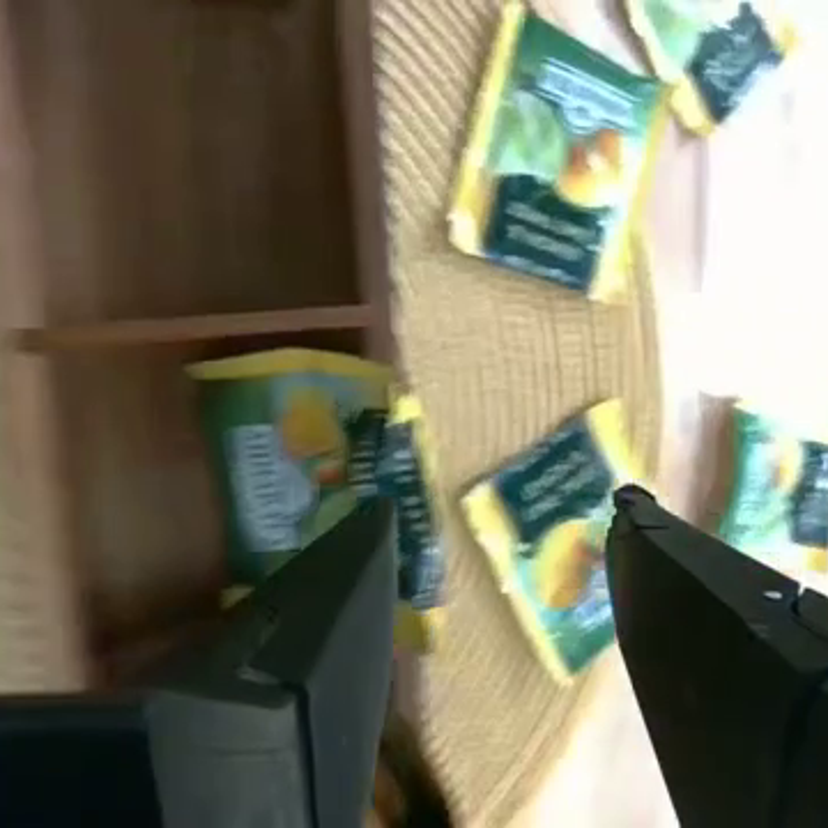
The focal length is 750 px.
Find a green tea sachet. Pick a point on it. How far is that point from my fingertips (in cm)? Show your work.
Where the fingertips would meet: pixel (517, 535), depth ≈ 10.9 cm
Green tea sachet: pixel (569, 113), depth ≈ 23.0 cm
Ahead = object depth - fingertip depth = 23.0 - 10.9 = 12.1 cm
Right of the fingertips ≈ 2.8 cm
Down from the fingertips ≈ -10.9 cm
Distance = sqrt(ahead^2 + right^2 + down^2) = sqrt(12.1^2 + 2.8^2 + (-10.9)^2) = 16.5 cm
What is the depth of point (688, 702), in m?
0.080
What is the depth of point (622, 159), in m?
0.242
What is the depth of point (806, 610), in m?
0.070
